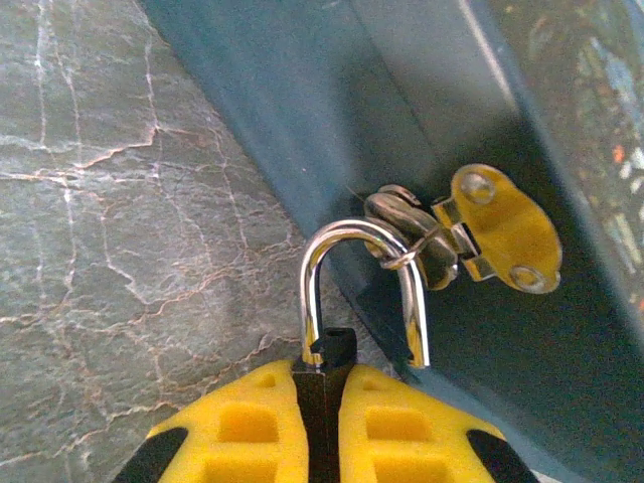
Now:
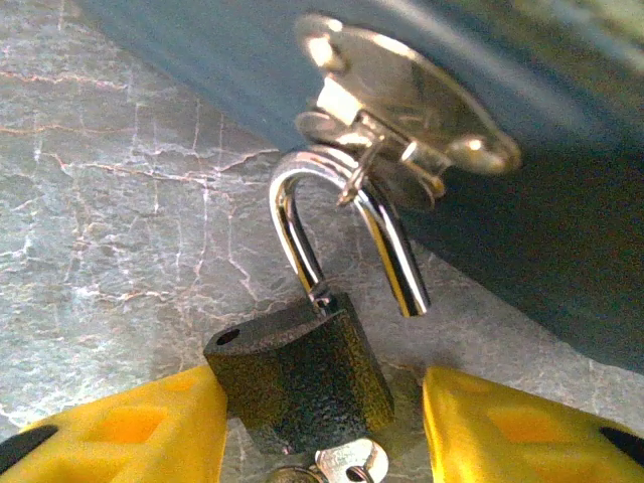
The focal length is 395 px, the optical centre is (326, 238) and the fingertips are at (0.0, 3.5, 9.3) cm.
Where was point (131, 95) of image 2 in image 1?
out of view
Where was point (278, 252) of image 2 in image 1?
[163, 250]
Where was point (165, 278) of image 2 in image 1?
[24, 298]
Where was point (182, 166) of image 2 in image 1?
[29, 163]
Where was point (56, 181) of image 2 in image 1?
out of view
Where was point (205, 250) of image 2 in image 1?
[76, 258]
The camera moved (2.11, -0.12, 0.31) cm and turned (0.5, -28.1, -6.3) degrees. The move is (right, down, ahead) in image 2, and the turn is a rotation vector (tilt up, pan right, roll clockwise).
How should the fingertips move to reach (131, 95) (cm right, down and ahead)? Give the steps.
In image 1: out of view, so can't triangulate
Depth by eye ≈ 9.8 cm
Right of the camera = (x - centre x) · depth / focal length = (131 - 326) · 9.8 / 395 = -4.8 cm
Down from the camera = (y - centre y) · depth / focal length = (95 - 238) · 9.8 / 395 = -3.5 cm
Offset = (right, down, depth) - fingertips = (-4.8, -3.5, 9.8) - (0.0, 3.5, 9.3) = (-4.8, -7.0, 0.5) cm
Between the fingers? no
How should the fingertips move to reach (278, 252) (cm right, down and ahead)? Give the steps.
In image 1: (163, 250)
Lens distortion: small
With the camera's turn undone = (163, 250) rotated by (-0.5, 28.1, 6.3) degrees = (364, 246)
Parallax in x = 364 - 278 = 86 px
Pixels from centre = 364 - 326 = 38 px
Depth = (focal length · move right - pixels from centre · move ahead) / parallax = (395 · 2.11 - 38 · 0.31) / 86 = (833.45 - 11.78) / 86 = 821.67 / 86 = 9.6 cm
Right of the camera = (x - centre x) · depth / focal length = (278 - 326) · 9.6 / 395 = -1.2 cm
Down from the camera = (y - centre y) · depth / focal length = (252 - 238) · 9.6 / 395 = 0.3 cm
Offset = (right, down, depth) - fingertips = (-1.2, 0.3, 9.6) - (0.0, 3.5, 9.3) = (-1.2, -3.2, 0.3) cm
Between the fingers? no
